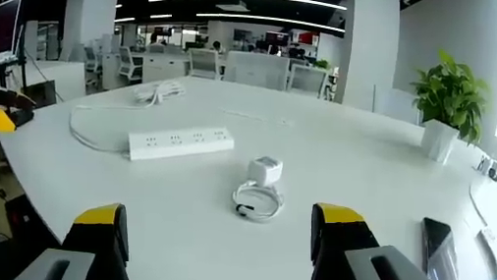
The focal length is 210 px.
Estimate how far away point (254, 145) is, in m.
0.447
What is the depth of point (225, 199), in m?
0.274
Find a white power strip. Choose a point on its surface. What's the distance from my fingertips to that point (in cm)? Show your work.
Where the fingertips would meet: at (235, 203), depth ≈ 12.8 cm
White power strip: at (154, 144), depth ≈ 35.5 cm
Forward = object depth - fingertip depth = 35.5 - 12.8 = 22.7 cm
Right of the fingertips ≈ -12.5 cm
Down from the fingertips ≈ -0.8 cm
Total distance = √(forward² + right² + down²) = √(22.7² + (-12.5)² + (-0.8)²) = 25.9 cm
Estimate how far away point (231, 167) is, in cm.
35.7
